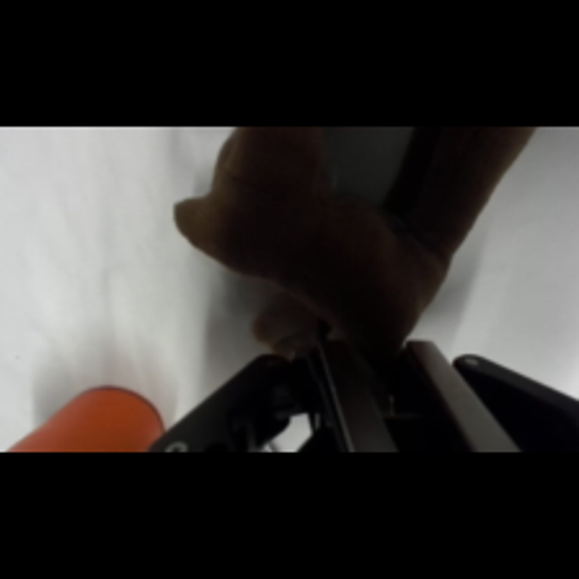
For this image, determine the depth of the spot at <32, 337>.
17.1 cm
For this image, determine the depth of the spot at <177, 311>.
17.0 cm
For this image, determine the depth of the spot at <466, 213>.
13.0 cm
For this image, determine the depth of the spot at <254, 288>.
16.8 cm
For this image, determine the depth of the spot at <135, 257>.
16.0 cm
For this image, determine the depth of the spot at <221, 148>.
14.5 cm
